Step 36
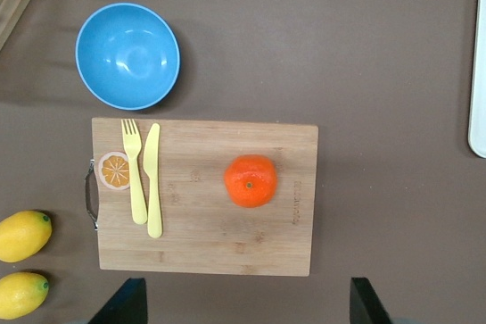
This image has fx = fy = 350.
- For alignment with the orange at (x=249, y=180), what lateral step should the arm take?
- Left 2 cm.
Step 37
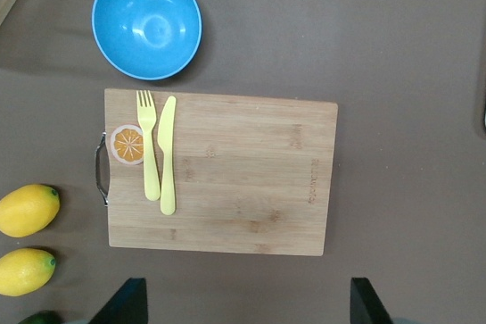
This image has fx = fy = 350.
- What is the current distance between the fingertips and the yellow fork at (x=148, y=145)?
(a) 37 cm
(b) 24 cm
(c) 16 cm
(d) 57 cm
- (a) 37 cm
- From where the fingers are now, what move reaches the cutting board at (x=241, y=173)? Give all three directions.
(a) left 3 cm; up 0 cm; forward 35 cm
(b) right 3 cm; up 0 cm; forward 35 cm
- (a) left 3 cm; up 0 cm; forward 35 cm
